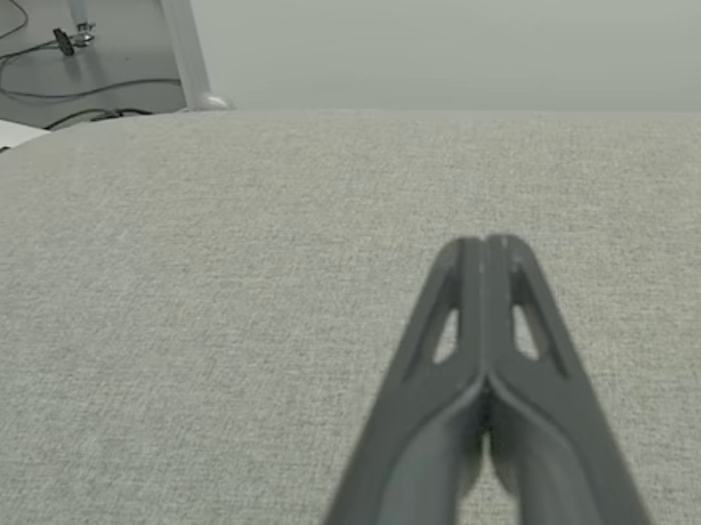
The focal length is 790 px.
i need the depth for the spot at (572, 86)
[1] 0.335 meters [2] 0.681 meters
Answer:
2
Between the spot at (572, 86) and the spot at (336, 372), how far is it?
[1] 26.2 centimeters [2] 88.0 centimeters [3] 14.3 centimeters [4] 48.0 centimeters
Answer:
4
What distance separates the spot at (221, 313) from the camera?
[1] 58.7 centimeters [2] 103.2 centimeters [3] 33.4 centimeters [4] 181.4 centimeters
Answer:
3
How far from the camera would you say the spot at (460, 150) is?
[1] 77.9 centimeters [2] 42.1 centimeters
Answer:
2
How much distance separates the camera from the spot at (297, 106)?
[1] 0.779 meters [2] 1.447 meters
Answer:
1
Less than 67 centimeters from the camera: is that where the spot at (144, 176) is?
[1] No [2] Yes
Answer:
2
